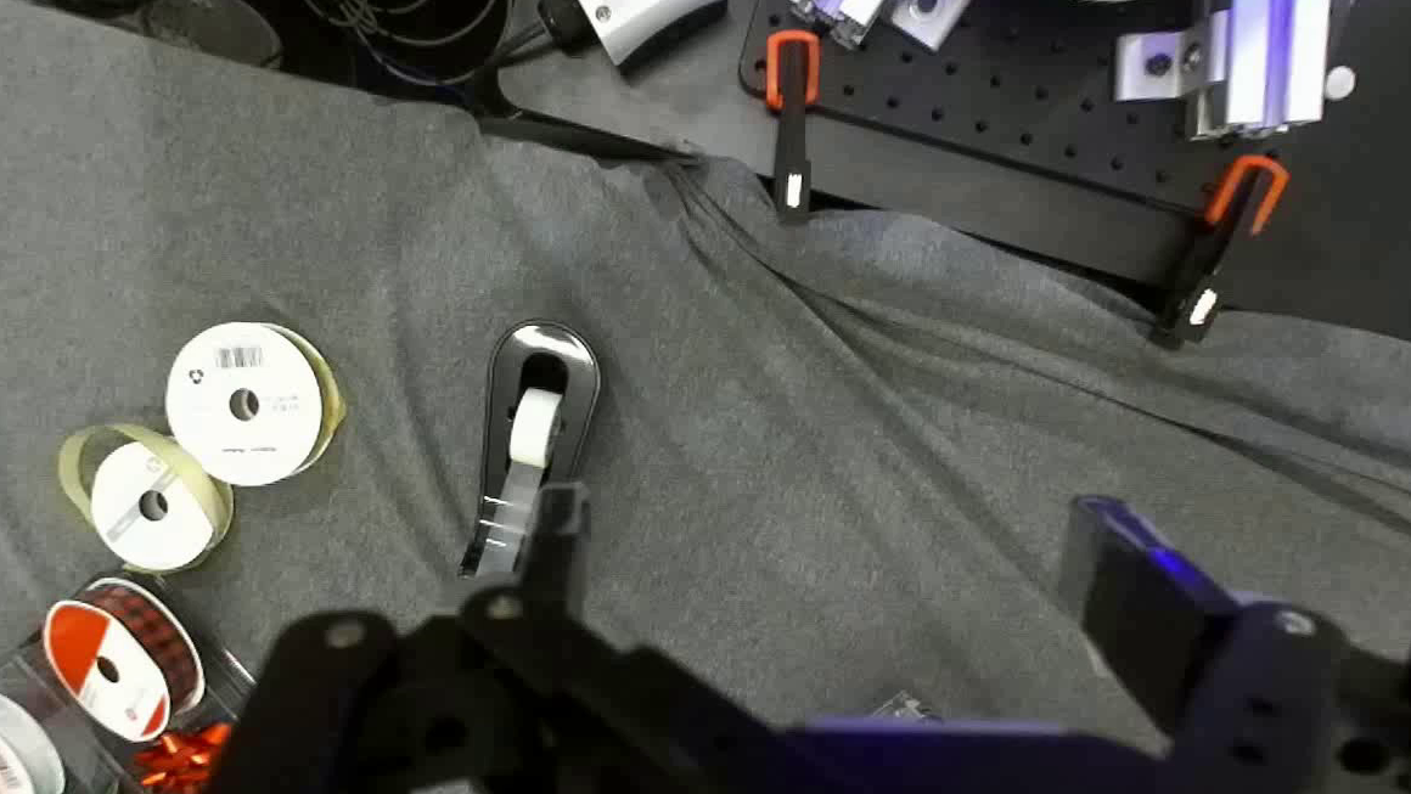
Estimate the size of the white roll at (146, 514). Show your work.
Actual size ≈ 8.2 cm
Edges: (103, 462), (187, 563)
Size in the image = √((187 − 103)² + (563 − 462)²) = 131 px
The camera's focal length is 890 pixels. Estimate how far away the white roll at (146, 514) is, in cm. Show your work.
Depth = focal length × actual size / size in the image = 890 × 8.2 / 131 = 55.7 cm
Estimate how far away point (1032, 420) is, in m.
0.503
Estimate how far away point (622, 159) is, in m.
0.522
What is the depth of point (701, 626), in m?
0.552
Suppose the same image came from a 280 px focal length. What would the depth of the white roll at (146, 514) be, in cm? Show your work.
Depth = focal length × actual size / size in the image = 280 × 8.2 / 131 = 17.5 cm
